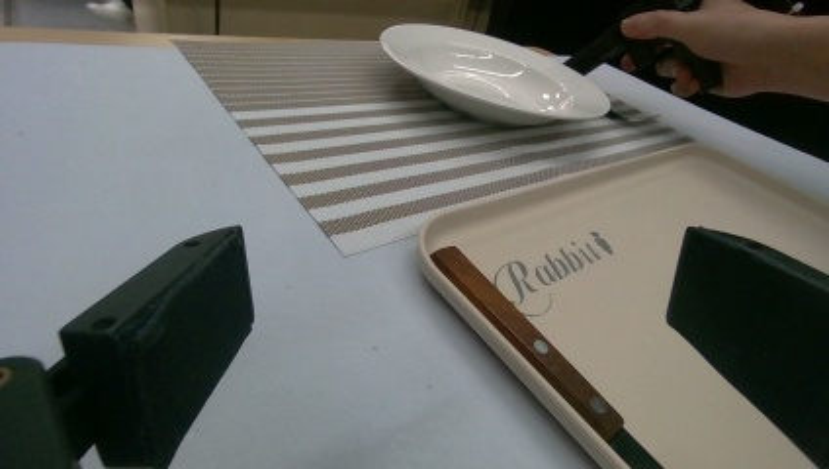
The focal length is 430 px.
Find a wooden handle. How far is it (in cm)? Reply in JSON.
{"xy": [464, 276], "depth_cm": 18.4}
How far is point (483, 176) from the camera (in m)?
0.289
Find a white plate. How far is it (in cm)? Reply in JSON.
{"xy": [507, 85], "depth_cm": 44.1}
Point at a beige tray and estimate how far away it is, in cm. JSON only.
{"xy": [609, 217], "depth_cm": 27.9}
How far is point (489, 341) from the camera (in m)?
0.164
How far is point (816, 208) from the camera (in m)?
0.358
